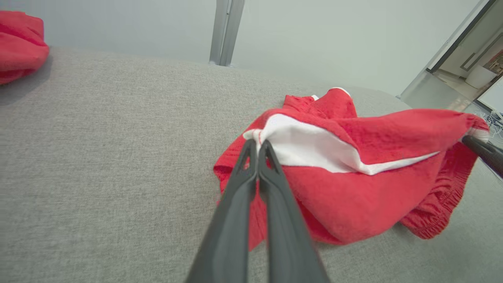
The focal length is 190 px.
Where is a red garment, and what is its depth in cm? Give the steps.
Location: (378, 169)
Edges: (333, 244), (357, 117)
Apparent size = sqrt((357 - 333)**2 + (244 - 117)**2) = 129 px
Physical size ~ 11.0 cm
Distance from the camera = focal length * physical size / apparent size = 190 * 11.0 / 129 = 16.2 cm
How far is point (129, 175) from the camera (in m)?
0.159
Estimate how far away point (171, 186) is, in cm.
16.2
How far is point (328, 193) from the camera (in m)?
0.132
